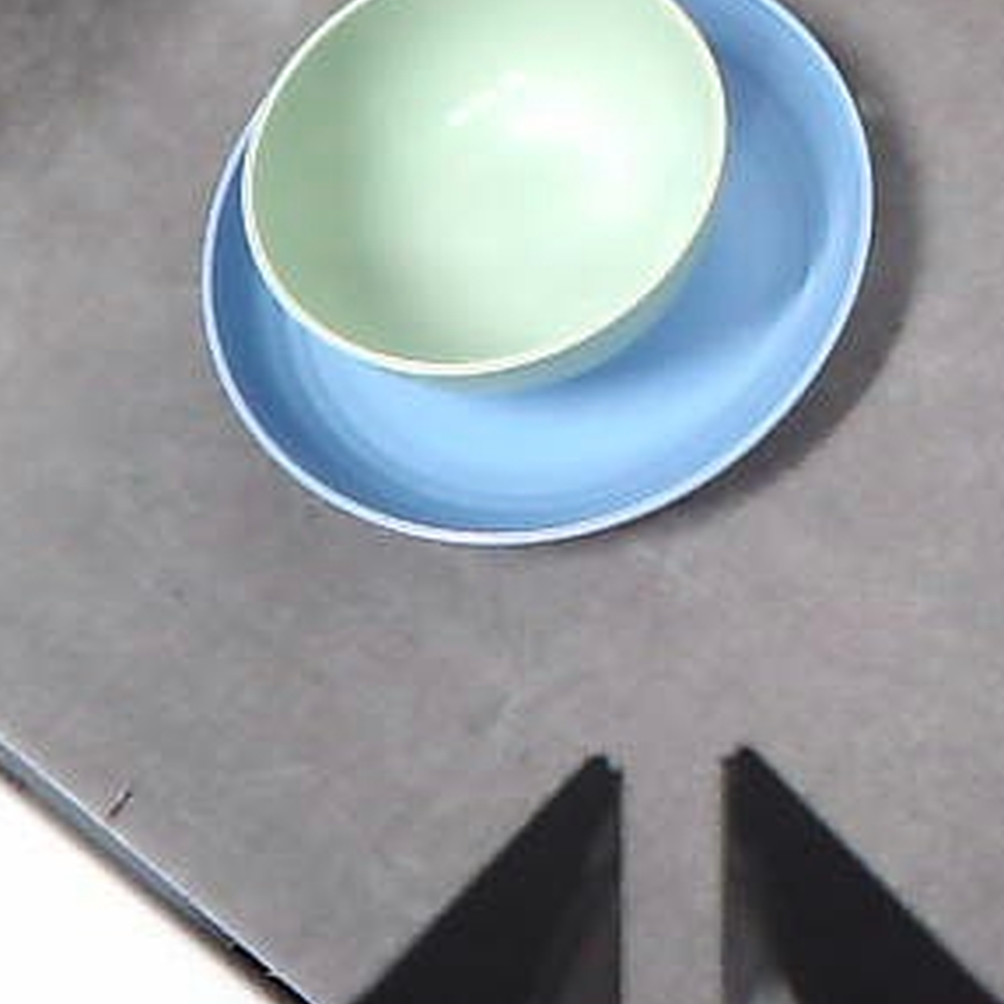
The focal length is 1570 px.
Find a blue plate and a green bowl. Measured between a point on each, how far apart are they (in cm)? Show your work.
Blue plate: pixel (561, 460), depth ≈ 45.1 cm
Green bowl: pixel (484, 152), depth ≈ 48.8 cm
Gap in the image plane ≈ 9.8 cm
Depth gap = 48.8 − 45.1 = 3.7 cm
Total distance = √(gap in the image plane² + depth gap²) = √(9.8² + 3.7²) = 10.5 cm
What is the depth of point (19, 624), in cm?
46.8
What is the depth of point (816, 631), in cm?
42.3
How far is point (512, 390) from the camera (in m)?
0.436
